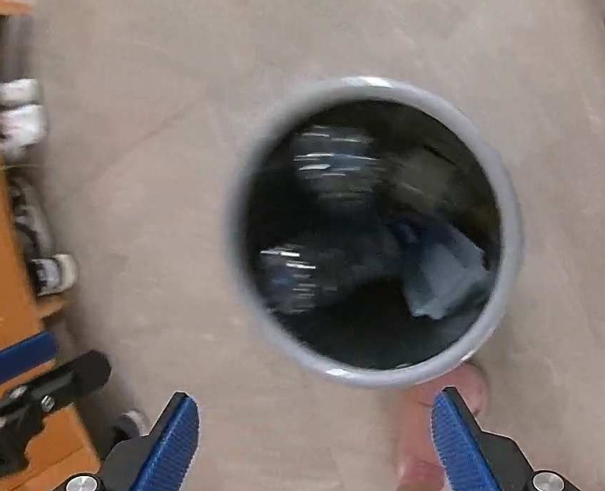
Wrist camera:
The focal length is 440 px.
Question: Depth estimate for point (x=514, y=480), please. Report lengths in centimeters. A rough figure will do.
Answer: 7 cm

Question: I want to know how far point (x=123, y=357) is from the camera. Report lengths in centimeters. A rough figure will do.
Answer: 84 cm

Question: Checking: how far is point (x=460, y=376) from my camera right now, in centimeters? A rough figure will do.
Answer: 51 cm

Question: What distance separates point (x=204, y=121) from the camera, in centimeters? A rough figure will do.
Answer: 64 cm

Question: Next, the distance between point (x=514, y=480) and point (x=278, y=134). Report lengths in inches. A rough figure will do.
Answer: 12 in

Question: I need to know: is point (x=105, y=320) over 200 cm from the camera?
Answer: no

